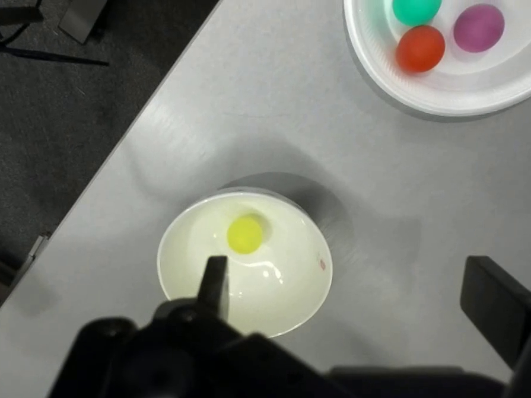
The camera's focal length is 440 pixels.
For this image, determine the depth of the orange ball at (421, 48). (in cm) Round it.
37 centimeters.
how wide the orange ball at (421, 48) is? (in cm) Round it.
4 centimeters.
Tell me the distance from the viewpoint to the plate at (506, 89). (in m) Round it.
0.40 meters.
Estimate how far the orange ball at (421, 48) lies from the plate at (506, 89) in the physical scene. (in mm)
94 millimeters.
